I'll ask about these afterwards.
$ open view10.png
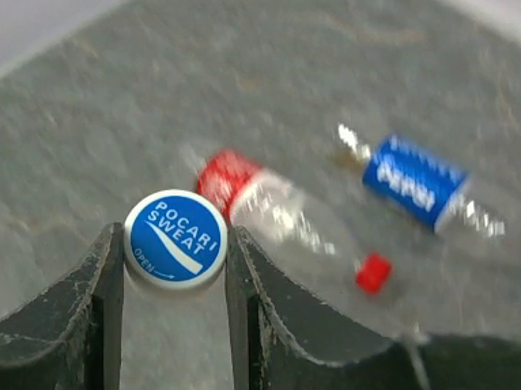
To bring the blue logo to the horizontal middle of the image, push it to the left.
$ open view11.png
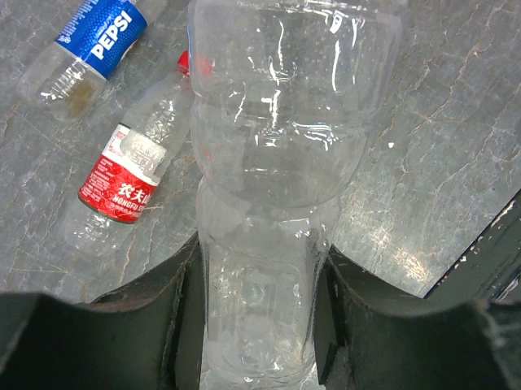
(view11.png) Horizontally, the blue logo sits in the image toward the left.
